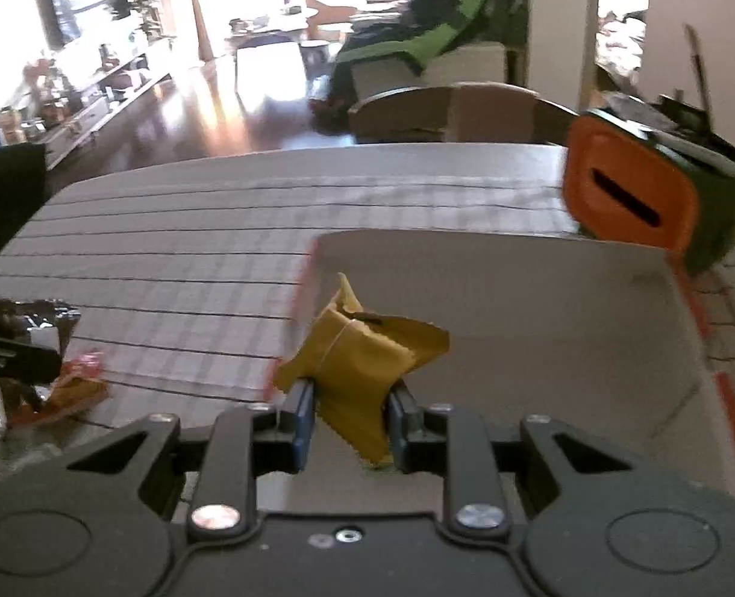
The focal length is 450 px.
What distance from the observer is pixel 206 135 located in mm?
2747

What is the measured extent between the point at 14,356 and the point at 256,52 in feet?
13.788

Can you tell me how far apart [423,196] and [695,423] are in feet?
1.353

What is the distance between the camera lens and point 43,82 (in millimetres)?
2340

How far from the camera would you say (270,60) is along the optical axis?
3588 mm

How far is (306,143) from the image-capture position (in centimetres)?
246.3

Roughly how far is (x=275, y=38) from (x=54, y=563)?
3680 millimetres

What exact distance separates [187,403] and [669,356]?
1.277ft

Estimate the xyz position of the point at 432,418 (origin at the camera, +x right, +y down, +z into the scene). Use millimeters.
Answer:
(15, 28, 101)

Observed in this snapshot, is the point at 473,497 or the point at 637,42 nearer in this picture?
the point at 473,497

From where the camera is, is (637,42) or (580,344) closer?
(580,344)

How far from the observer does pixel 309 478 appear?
29.8 centimetres

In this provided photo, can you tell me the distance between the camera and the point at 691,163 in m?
0.307

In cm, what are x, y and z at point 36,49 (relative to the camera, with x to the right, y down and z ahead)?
(-243.5, -183.0, 224.7)

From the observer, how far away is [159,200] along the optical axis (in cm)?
60.6

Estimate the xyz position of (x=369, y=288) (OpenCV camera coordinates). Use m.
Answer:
(0.001, -0.008, 0.357)

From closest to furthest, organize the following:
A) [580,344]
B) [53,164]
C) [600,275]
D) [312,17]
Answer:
1. [600,275]
2. [580,344]
3. [53,164]
4. [312,17]

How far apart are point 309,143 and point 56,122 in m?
1.834

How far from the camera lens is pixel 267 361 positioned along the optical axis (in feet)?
1.265

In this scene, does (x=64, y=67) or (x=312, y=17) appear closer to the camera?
(x=64, y=67)

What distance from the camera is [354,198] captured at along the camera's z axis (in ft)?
1.842

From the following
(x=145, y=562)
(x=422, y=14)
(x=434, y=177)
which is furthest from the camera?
(x=422, y=14)

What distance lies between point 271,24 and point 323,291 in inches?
143.47
